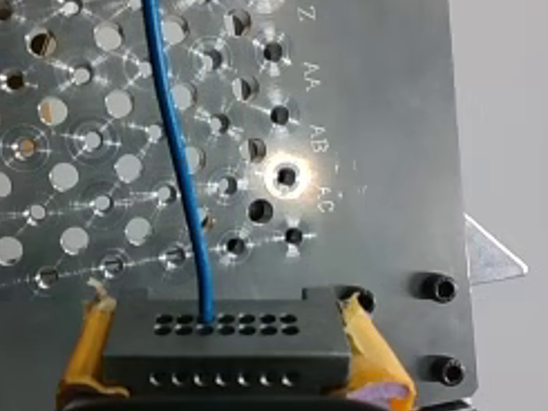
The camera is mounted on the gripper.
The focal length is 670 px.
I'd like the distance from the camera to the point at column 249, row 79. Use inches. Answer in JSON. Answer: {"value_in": 8.5}
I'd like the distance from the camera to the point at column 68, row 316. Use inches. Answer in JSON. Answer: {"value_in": 8.1}
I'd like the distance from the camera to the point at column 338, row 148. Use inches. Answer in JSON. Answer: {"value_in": 8.9}
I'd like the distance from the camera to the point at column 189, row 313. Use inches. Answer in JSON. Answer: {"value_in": 4.6}
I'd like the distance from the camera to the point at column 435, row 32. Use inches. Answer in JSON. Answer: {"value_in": 9.1}
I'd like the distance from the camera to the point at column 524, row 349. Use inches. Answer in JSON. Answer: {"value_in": 11.4}
